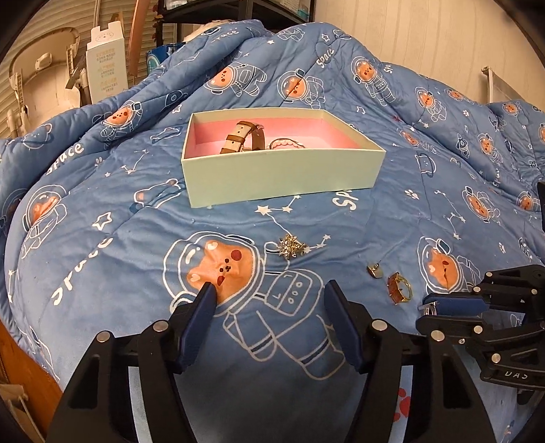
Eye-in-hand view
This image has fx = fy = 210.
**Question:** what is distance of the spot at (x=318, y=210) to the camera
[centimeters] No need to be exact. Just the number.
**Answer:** 19

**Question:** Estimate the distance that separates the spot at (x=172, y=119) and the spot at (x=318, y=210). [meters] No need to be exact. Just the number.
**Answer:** 0.31

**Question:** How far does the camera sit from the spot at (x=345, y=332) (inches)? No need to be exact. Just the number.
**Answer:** 3

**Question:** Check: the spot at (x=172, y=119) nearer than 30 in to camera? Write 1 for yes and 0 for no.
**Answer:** 1

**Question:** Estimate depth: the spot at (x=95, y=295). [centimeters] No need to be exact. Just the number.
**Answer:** 10

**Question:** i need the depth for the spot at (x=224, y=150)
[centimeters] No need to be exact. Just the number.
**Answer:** 18

